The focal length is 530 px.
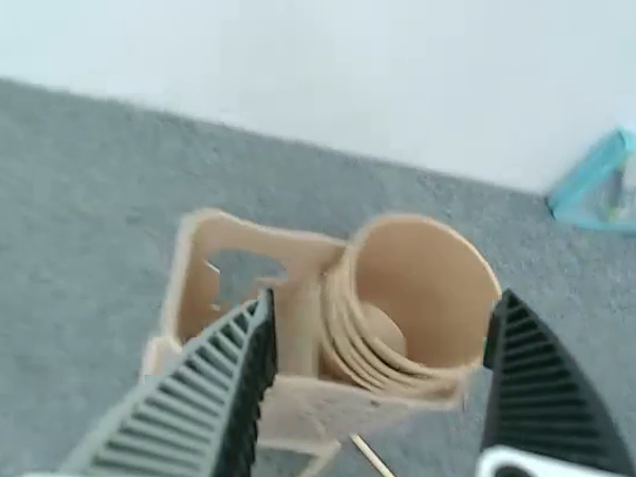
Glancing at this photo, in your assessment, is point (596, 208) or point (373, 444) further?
point (596, 208)

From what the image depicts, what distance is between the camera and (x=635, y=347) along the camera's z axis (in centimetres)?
57.0

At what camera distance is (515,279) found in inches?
21.19

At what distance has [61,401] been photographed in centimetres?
32.5

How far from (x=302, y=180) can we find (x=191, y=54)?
0.14 metres

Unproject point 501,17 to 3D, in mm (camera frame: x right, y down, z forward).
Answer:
(148, -179, 432)

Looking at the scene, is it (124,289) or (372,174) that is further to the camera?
(372,174)

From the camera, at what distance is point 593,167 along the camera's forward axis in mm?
586

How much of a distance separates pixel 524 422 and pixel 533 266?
19.90 inches

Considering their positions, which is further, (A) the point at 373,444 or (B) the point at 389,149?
(B) the point at 389,149

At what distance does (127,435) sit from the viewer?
8.7 cm

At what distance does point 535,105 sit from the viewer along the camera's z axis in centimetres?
50.7

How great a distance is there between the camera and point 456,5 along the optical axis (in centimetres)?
42.0

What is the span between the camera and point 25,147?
1.245 ft

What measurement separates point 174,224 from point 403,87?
0.23 m

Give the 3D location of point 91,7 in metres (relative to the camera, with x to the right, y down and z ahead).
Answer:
(-0.169, -0.172, 0.402)

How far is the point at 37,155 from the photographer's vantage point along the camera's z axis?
38.0 cm

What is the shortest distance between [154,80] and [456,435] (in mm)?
375

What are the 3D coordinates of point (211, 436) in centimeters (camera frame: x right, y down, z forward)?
(-1.7, 3.2, 8.7)

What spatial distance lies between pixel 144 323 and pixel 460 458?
254 millimetres

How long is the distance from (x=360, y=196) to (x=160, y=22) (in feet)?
0.74
